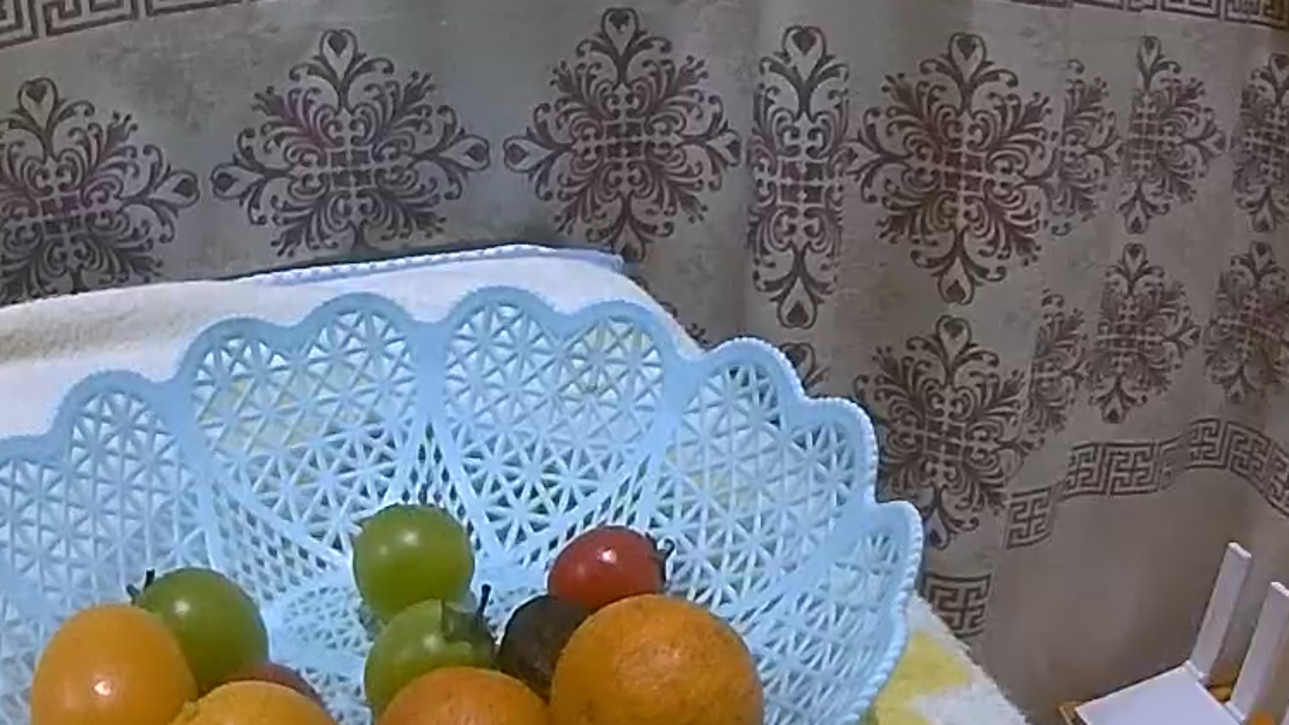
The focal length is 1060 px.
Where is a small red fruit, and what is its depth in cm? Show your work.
Location: (604, 567)
Edges: (548, 583), (659, 551)
Size in pixels = sqrt((659 - 548)^2 + (583 - 551)^2) = 116 px
Physical size ≈ 2.7 cm
Distance from the camera = focal length * physical size / size in pixels = 1060 * 2.7 / 116 = 24.7 cm
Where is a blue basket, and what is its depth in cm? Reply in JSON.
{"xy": [537, 421], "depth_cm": 29.8}
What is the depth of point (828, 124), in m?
0.47
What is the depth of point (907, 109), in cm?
53.0
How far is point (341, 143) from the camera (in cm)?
51.7
